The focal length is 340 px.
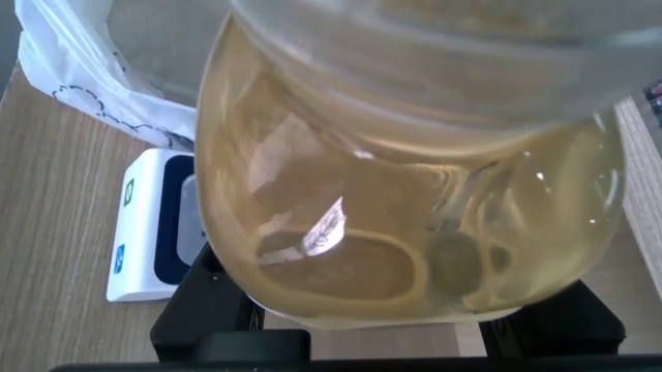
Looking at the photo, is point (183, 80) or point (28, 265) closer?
point (28, 265)

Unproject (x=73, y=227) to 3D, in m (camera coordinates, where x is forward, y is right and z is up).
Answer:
(0.230, -0.180, -0.031)

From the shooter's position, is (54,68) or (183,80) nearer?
(54,68)

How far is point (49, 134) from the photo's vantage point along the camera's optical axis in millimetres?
239

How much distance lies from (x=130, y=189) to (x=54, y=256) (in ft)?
0.21

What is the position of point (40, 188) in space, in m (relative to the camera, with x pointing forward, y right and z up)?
(0.226, -0.199, -0.004)

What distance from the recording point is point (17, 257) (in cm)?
20.7

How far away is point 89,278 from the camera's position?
0.23 m

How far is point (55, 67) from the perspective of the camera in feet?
0.78

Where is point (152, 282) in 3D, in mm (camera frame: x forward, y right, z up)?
(217, -117, -65)

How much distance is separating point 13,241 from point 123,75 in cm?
13.0

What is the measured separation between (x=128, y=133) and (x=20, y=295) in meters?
0.13

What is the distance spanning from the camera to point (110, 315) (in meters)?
0.22

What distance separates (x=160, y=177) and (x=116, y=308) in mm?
96

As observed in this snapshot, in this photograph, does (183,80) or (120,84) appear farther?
(183,80)

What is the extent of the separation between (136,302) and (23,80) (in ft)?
0.60

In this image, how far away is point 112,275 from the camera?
0.736 feet

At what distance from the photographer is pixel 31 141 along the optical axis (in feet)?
0.76

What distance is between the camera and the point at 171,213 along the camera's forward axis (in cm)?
23.8

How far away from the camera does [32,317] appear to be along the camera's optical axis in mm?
201

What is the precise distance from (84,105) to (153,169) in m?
0.08
